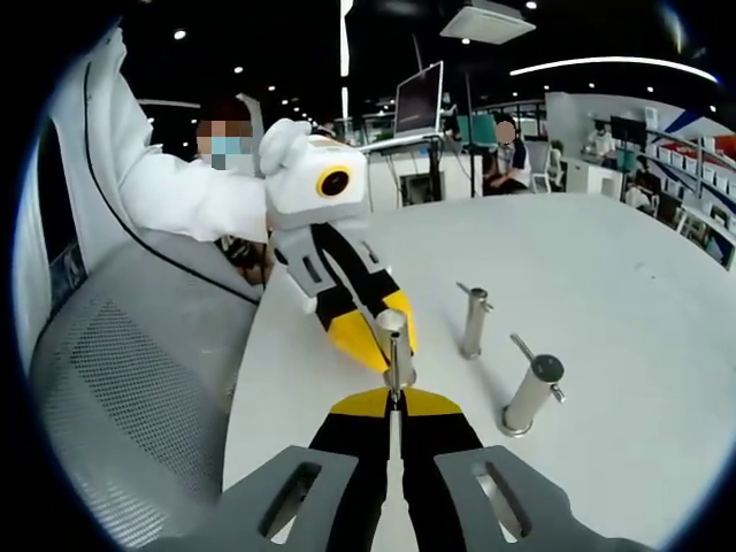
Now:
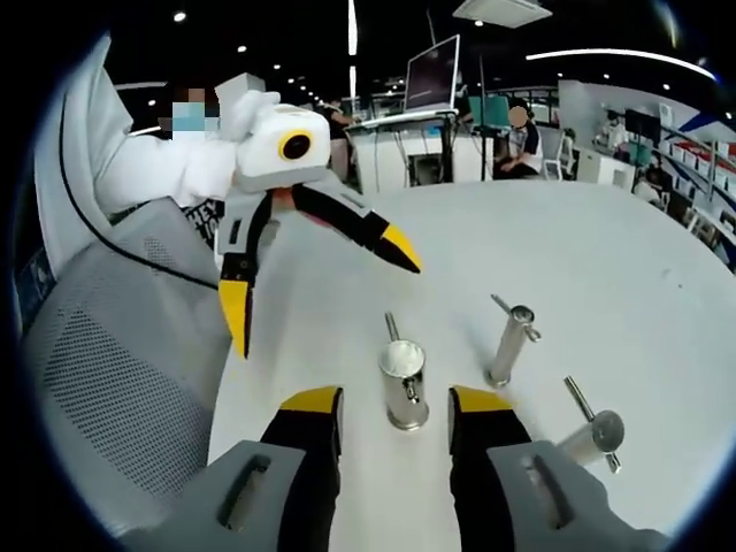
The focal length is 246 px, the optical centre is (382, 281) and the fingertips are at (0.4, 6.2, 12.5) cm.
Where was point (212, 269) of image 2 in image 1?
[231, 276]
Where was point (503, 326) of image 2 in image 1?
[465, 305]
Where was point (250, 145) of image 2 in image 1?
[285, 180]
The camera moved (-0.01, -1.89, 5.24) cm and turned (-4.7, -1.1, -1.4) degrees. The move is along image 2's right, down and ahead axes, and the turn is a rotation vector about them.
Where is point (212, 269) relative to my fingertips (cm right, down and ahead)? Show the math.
Same point in image 1: (231, 276)
Lens distortion: too large to triangulate
Depth ≈ 23.9 cm
Right of the camera ≈ -20.1 cm
Down from the camera ≈ -1.4 cm
Offset = (right, down, depth) - fingertips = (-20.1, -1.4, 23.9) - (0.4, 6.2, 12.5) = (-20.5, -7.6, 11.4) cm
Between the fingers? no
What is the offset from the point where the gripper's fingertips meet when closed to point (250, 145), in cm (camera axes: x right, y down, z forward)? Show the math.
Same point in image 1: (285, 180)
Lens distortion: too large to triangulate
Depth ≈ 13.5 cm
Right of the camera ≈ -9.3 cm
Down from the camera ≈ -9.6 cm
Offset = (right, down, depth) - fingertips = (-9.3, -9.6, 13.5) - (0.4, 6.2, 12.5) = (-9.7, -15.8, 1.0) cm
Between the fingers? no
